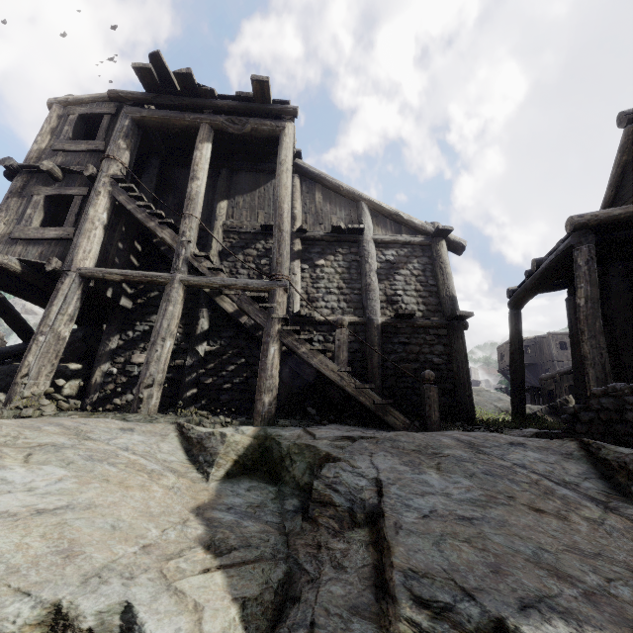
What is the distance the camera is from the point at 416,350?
912cm

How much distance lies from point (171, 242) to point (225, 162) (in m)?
5.01

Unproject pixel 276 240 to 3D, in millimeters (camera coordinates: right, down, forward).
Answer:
(-971, -1835, 7676)

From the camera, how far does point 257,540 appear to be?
11.1 feet

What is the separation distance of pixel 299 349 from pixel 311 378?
204 cm

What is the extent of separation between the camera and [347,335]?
6961 mm

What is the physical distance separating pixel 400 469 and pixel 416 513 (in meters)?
0.69

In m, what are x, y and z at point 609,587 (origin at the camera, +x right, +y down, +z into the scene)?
(2.14, 1.98, 2.31)

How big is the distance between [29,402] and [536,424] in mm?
11247

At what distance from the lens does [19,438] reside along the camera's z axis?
11.5 feet

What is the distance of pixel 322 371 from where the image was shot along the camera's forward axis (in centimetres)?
664

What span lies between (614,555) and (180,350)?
29.2ft

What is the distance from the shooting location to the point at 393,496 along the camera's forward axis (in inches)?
134

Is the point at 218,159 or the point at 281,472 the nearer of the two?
the point at 281,472

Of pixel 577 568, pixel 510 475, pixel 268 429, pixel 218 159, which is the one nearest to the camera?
pixel 577 568

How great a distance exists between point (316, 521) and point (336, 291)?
6.87m

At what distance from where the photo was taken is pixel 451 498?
324 cm

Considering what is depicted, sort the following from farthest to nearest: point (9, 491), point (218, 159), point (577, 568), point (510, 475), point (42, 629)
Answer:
point (218, 159), point (510, 475), point (9, 491), point (577, 568), point (42, 629)

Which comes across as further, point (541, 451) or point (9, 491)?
point (541, 451)

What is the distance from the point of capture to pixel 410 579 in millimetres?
2535

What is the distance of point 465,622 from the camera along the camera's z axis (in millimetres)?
2258

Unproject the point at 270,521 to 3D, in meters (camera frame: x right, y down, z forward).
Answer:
(-0.55, 2.44, 3.77)
